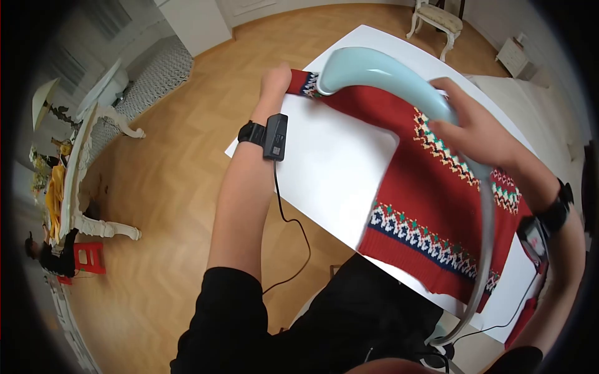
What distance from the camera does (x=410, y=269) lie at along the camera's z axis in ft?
0.858

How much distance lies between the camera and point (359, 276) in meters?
0.387

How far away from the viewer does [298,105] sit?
1.213 feet

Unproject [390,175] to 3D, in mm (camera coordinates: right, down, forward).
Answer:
(147, -23, 307)

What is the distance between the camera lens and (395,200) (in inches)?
11.59

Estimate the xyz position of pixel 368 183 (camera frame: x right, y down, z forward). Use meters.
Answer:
(0.107, -0.008, 0.313)

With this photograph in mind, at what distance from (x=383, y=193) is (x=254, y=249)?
22.5cm

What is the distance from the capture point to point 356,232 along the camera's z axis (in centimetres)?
29.6

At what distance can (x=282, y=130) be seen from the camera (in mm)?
280

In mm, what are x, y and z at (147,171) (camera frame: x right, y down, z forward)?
(-1618, -175, 1461)

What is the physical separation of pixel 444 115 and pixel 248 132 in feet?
0.939

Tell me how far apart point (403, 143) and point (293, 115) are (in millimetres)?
223

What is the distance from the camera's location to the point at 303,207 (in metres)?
0.318

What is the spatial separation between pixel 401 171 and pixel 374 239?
12.9cm

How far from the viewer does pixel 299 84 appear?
369mm

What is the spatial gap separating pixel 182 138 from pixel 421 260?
1.784m

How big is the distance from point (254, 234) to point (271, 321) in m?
0.974

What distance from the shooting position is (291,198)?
0.326m
